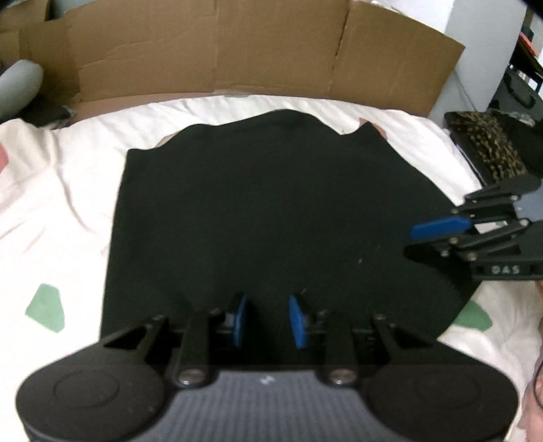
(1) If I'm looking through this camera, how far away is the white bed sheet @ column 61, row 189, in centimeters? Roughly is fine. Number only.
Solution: 20
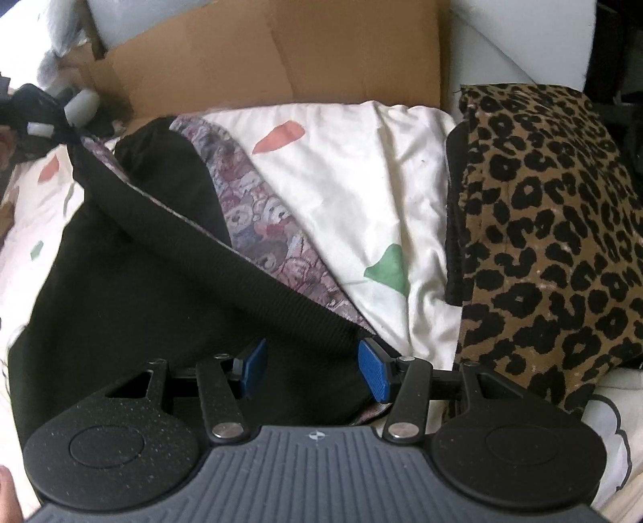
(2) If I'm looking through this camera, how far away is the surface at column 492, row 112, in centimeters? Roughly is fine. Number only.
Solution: 19
